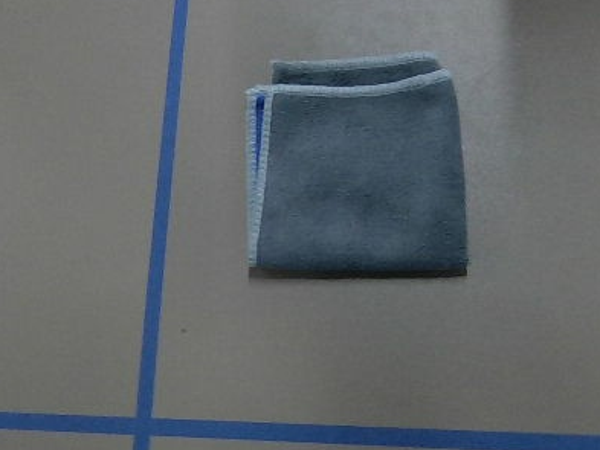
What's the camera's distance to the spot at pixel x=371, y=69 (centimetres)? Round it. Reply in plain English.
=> The depth is 45 cm.
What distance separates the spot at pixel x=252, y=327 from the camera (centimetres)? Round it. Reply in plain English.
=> I'd estimate 41 cm.
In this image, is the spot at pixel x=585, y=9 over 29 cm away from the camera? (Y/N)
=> Y
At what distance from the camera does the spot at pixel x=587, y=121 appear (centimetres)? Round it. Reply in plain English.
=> Depth: 43 cm.
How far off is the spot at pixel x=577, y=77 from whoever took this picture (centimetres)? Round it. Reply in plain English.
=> Somewhere near 44 cm.
